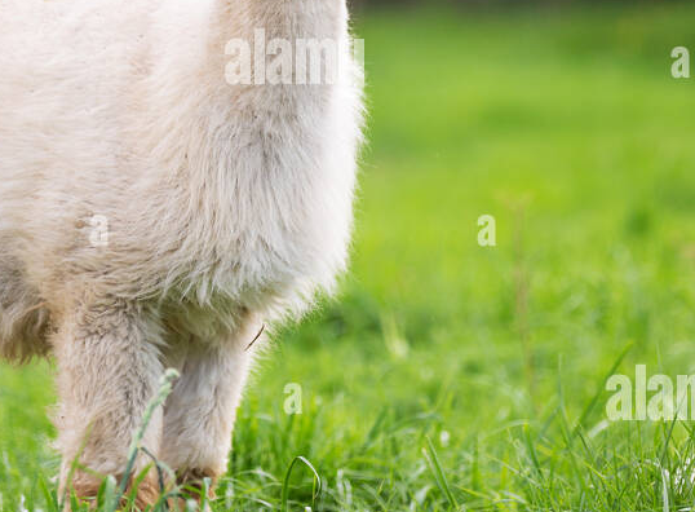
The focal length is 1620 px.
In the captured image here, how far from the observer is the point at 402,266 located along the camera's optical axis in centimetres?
734

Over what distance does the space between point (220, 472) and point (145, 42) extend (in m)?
1.06

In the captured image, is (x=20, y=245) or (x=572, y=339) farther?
(x=572, y=339)

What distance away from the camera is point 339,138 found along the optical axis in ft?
12.8

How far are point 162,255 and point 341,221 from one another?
18.6 inches

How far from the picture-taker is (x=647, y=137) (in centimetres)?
1162

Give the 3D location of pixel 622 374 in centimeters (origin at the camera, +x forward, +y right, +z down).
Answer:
(557, 93, 40)

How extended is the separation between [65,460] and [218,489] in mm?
701

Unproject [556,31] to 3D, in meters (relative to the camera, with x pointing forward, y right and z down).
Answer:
(19.64, 2.53, -2.72)

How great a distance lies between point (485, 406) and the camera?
5.42m

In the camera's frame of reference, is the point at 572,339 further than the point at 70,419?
Yes

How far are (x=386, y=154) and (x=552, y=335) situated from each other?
5.81m

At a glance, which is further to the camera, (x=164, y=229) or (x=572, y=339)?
(x=572, y=339)

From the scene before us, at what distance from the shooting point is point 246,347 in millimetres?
4041

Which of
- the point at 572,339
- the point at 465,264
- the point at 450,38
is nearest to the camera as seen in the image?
the point at 572,339

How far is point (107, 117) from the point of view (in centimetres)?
381

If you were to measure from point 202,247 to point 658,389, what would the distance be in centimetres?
205

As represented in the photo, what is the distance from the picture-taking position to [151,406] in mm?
3654

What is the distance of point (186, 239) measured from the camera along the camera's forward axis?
145 inches

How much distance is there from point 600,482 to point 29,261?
148cm

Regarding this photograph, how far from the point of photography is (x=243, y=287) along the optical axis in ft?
12.3

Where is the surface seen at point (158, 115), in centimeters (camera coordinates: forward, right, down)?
(375, -44, -33)

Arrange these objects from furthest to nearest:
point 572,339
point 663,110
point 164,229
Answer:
point 663,110 > point 572,339 > point 164,229
